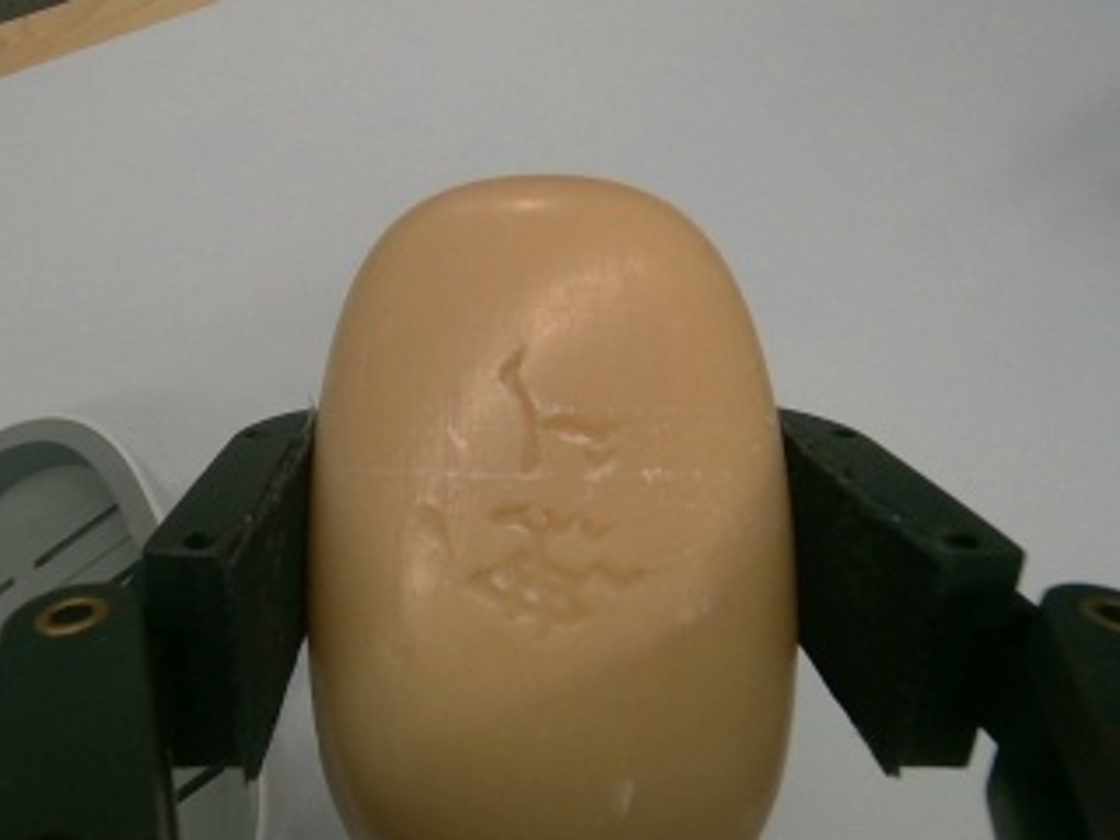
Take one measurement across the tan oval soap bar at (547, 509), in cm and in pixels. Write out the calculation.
Actual size ≈ 4.8 cm
Edges: (316, 509), (785, 509)
Size in the image = 785 - 316 = 469 px
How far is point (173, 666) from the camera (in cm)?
6.6
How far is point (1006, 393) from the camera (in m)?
0.247
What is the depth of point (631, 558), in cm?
7.0
